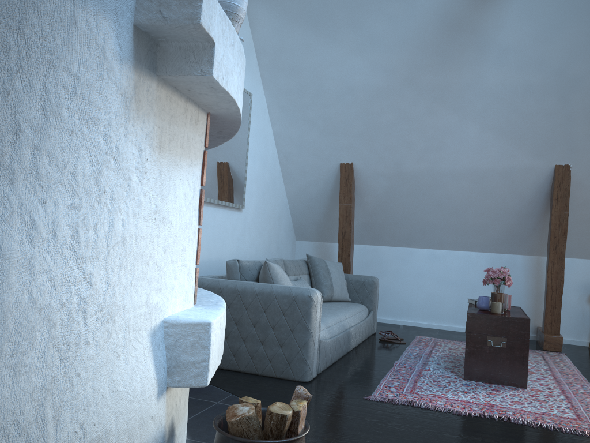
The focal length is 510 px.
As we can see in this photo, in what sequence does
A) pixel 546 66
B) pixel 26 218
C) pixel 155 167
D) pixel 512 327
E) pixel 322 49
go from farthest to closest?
pixel 322 49
pixel 546 66
pixel 512 327
pixel 155 167
pixel 26 218

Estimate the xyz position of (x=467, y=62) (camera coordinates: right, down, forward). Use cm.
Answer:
(161, -148, 477)

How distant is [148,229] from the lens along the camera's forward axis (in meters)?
1.47

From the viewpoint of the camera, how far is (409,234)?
20.3 ft

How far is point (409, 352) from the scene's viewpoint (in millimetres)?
4559

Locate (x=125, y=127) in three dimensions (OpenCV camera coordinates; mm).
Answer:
(-449, -249, 1356)

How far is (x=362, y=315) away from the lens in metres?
5.05

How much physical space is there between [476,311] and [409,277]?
2.43 m

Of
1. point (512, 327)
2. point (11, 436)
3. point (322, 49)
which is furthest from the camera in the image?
point (322, 49)

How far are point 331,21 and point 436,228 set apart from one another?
2638mm

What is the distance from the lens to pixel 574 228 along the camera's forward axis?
5.47m

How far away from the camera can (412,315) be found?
626cm

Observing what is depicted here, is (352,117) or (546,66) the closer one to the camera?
(546,66)

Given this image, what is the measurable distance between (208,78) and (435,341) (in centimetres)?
443

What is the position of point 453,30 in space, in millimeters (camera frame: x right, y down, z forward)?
(1441, -1729, 4639)

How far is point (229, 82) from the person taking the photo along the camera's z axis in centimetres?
161

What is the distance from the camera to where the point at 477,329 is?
12.2 ft

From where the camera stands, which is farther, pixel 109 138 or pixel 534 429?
pixel 534 429

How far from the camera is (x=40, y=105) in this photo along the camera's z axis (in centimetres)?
112

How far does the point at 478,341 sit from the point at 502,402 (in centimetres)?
57

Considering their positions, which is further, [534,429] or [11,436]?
[534,429]

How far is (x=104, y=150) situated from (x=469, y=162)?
473 cm

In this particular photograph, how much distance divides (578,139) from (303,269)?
115 inches
